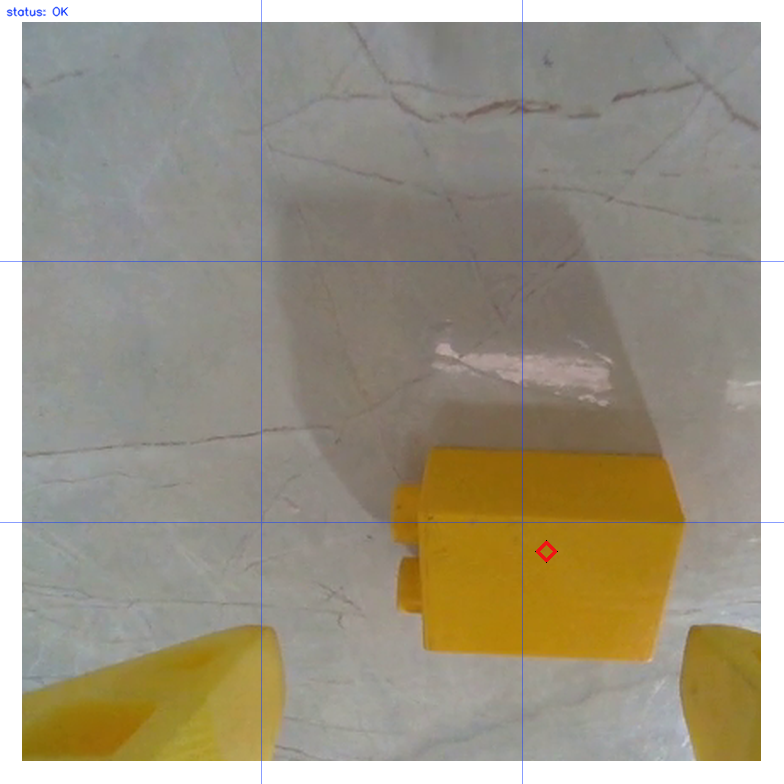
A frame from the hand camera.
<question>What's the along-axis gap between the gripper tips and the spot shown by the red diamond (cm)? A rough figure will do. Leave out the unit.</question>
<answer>1</answer>
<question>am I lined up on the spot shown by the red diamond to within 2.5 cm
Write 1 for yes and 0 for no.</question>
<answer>1</answer>
